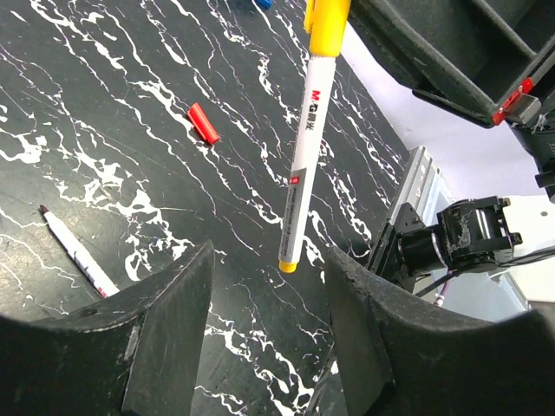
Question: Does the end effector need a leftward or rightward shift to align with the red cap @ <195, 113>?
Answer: left

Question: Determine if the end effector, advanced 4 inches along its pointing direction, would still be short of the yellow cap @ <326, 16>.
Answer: no

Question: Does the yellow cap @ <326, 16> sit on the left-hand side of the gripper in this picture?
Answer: no

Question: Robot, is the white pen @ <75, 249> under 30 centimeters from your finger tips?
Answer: yes

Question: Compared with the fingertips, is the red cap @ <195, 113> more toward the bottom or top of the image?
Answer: top

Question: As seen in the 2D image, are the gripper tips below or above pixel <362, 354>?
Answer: above

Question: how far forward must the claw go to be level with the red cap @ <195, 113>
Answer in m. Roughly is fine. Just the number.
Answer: 0.21

